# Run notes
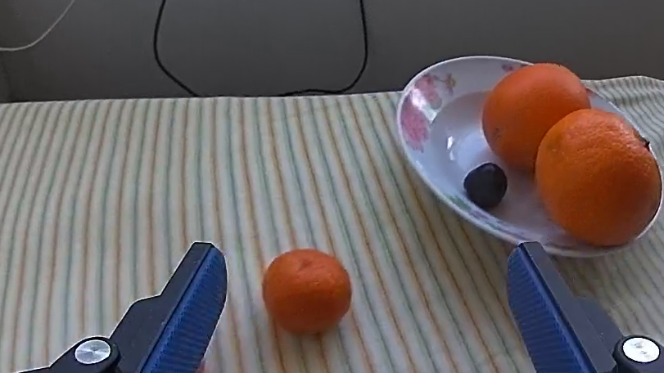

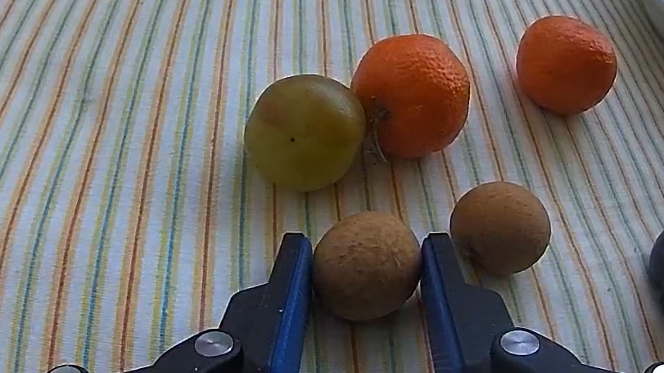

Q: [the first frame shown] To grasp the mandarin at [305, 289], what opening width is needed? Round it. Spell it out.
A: four centimetres
